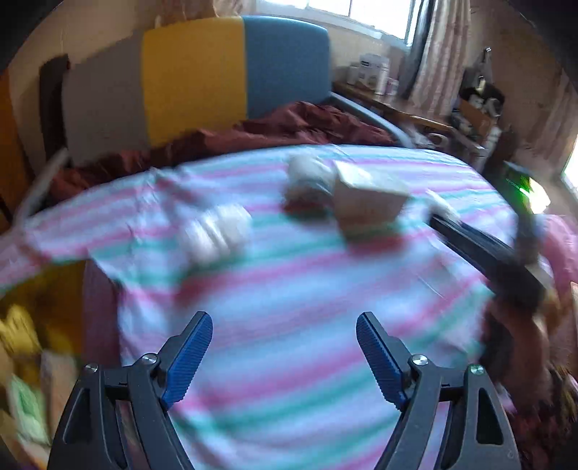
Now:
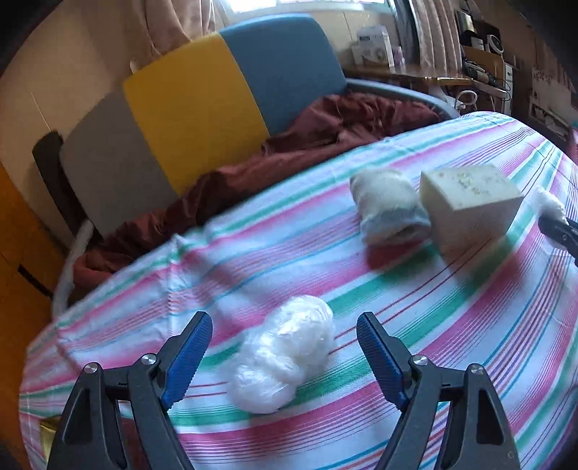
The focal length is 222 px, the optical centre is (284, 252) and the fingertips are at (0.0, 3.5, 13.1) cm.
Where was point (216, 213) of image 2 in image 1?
[189, 160]
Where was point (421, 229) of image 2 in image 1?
[324, 196]
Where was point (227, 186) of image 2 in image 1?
[203, 143]
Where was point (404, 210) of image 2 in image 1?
[313, 180]
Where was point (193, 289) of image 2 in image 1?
[161, 202]
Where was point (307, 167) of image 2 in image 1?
[264, 147]
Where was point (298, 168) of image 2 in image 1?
[258, 146]
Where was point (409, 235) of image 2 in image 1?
[314, 198]
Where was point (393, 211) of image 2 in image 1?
[306, 179]
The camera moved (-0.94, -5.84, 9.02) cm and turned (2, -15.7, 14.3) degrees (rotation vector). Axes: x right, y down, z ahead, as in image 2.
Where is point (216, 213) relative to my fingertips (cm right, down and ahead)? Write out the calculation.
In image 1: (189, 160)
Lens distortion: too large to triangulate
Estimated depth ≈ 26.8 cm
Right of the camera ≈ -8.4 cm
Down from the camera ≈ -4.9 cm
Offset = (right, down, depth) - fingertips = (-8.4, -4.9, 26.8) - (0.0, 3.5, 13.1) = (-8.4, -8.4, 13.7) cm
Between the fingers? no
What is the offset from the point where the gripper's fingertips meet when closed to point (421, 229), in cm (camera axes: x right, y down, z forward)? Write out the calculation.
In image 1: (324, 196)
Lens distortion: too large to triangulate
Estimated depth ≈ 14.5 cm
Right of the camera ≈ 10.4 cm
Down from the camera ≈ -1.8 cm
Offset = (right, down, depth) - fingertips = (10.4, -1.8, 14.5) - (0.0, 3.5, 13.1) = (10.4, -5.3, 1.4) cm
Between the fingers? no
